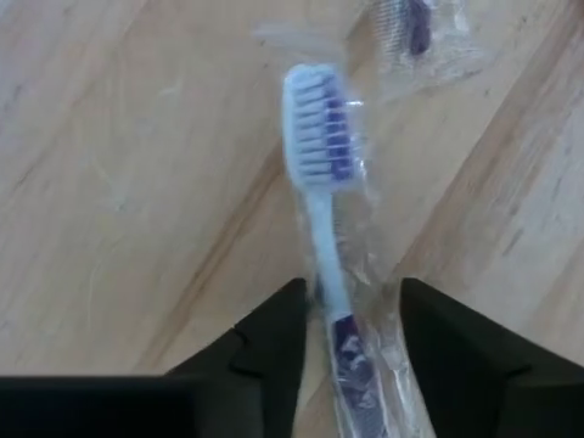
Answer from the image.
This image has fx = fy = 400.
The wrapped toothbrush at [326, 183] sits 9 cm from the camera.
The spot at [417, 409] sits 10 cm from the camera.
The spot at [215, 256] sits 10 cm from the camera.
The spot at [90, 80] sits 9 cm from the camera.
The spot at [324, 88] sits 9 cm from the camera.
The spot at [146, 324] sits 10 cm from the camera.
